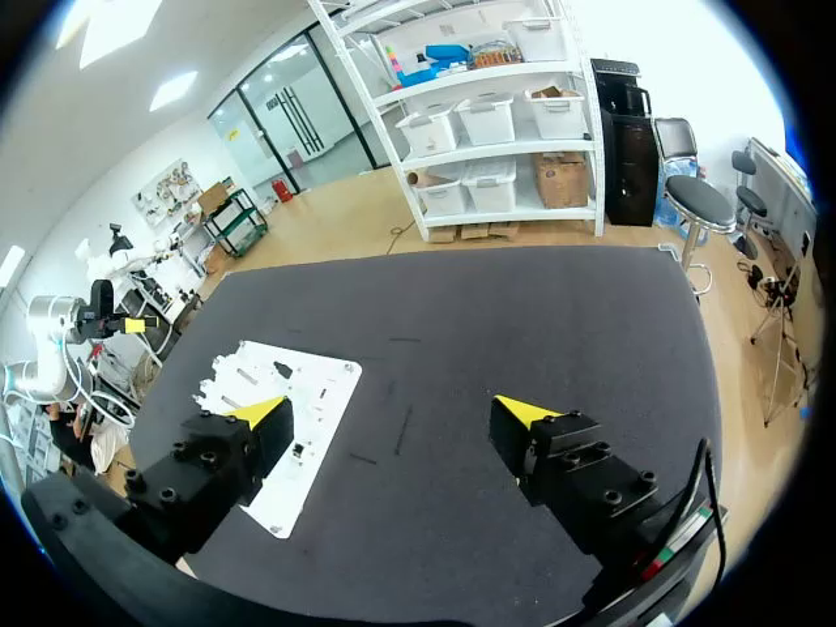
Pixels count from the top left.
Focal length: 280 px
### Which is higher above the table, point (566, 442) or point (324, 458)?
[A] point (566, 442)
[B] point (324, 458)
A

